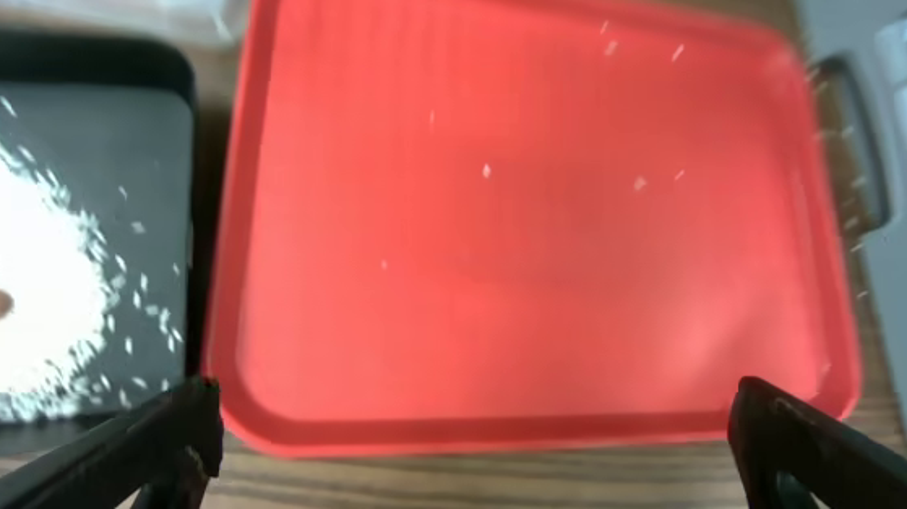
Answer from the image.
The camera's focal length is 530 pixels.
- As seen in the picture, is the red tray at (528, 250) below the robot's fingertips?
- No.
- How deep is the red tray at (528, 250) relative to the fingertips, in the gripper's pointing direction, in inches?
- Still 8.2 in.
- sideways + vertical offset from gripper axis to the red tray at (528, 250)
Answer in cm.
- You'd move 3.0 cm to the right and 8.6 cm down.
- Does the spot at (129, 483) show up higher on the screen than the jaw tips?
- No.
